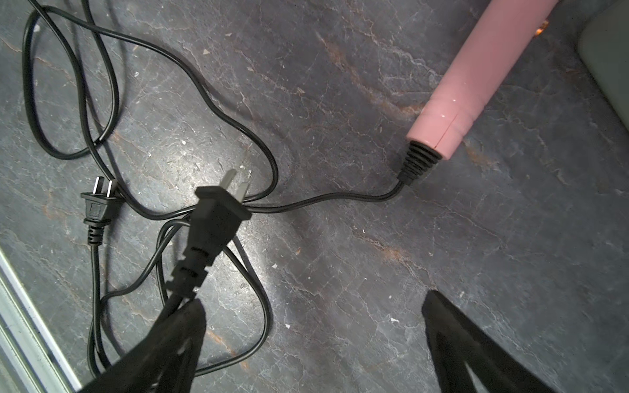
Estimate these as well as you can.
**Question:** Move the jaws to point at the pink hair dryer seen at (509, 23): how far each way, in centimetres? Just the number. Positive means left and up.
**Answer:** (-12.4, 11.4)

**Question:** What's the approach-axis offset to the pink hair dryer from the fingertips, in centimetres? Just the number.
**Answer:** 10.5

